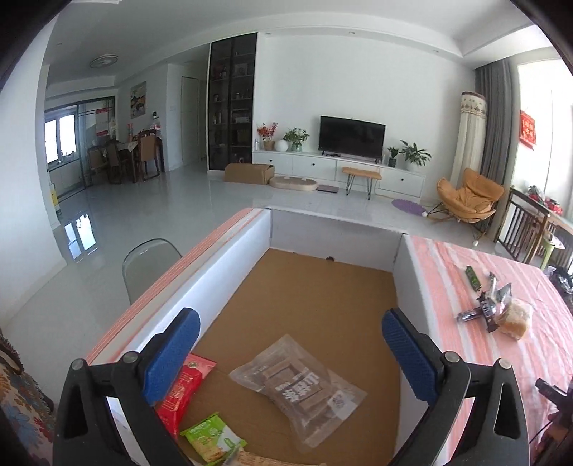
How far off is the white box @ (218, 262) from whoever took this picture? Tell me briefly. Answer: The depth is 1.0 ft.
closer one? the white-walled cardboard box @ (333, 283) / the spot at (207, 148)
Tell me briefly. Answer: The white-walled cardboard box @ (333, 283) is closer.
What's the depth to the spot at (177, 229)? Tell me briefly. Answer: Its depth is about 5.8 ft.
